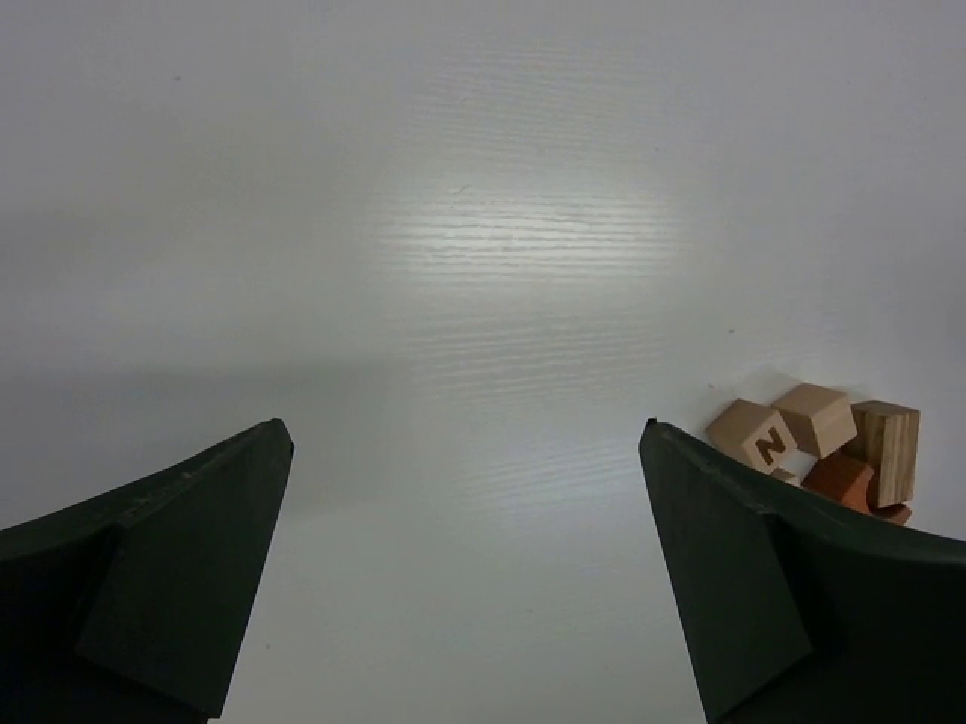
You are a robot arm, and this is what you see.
- Should a rope on the plain tan block @ 886,444 be pulled leftwards to centre it in the frame?
= yes
- Where, left or right, would the plain tan block @ 886,444 be in a left-right mirrored copy of the picture?
= left
- Is a small leftward camera yaw a good way to centre the small tan cube @ 817,414?
= no
- Which border of the frame, left or right, lies furthest from the small tan cube @ 817,414?
= left
